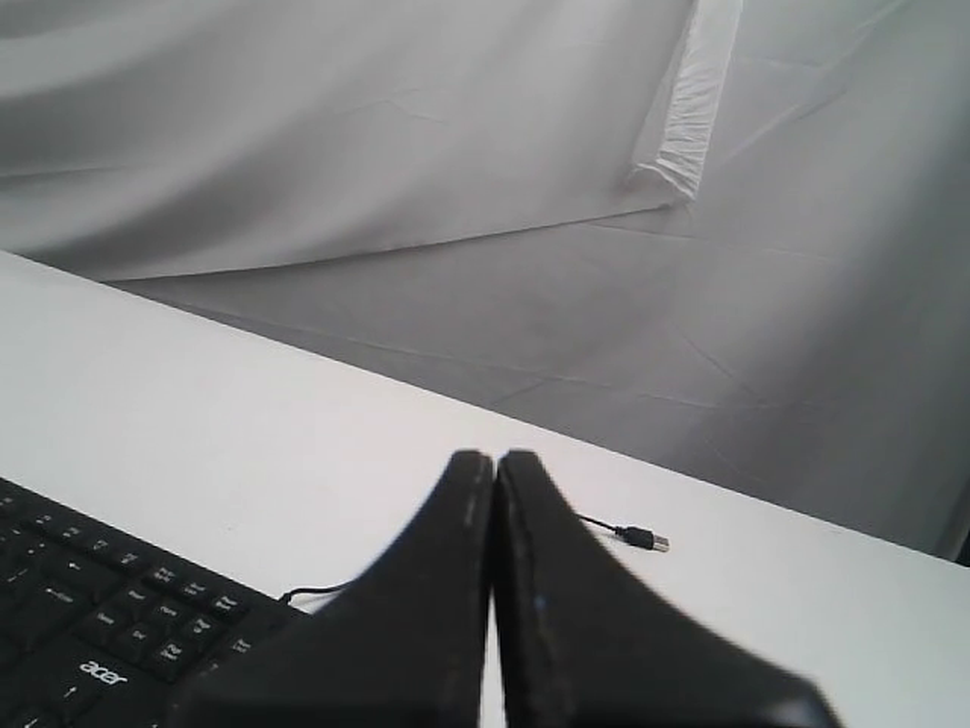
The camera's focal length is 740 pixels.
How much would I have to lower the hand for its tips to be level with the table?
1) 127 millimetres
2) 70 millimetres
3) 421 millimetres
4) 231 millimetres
4)
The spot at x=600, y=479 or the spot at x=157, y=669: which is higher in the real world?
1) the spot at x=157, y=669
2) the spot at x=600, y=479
1)
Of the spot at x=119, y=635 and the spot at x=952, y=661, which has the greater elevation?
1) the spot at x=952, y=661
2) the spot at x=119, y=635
2)
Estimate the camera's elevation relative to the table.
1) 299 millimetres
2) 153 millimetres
1)
